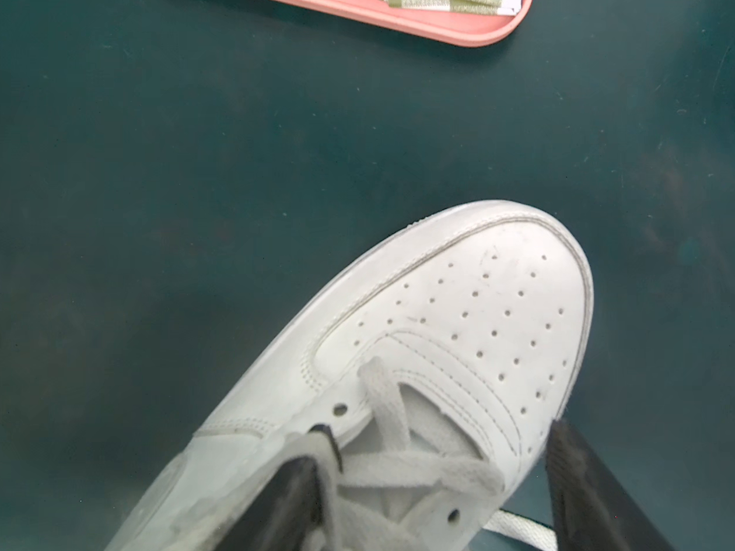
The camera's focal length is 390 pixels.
How far left/right must the TCP travel to sit in line with the pink tray at column 323, row 12?
a: 5.8 centimeters to the right
b: 5.8 centimeters to the left
Answer:
b
Which one, up or down in the camera frame, makes the tool point straight at the pink tray at column 323, row 12?
a: up
b: down
Answer:
a
How far forward is the pink tray at column 323, row 12, measured from the fingertips along where the gripper points?
a: 12.4 centimeters
b: 17.4 centimeters
Answer:
b
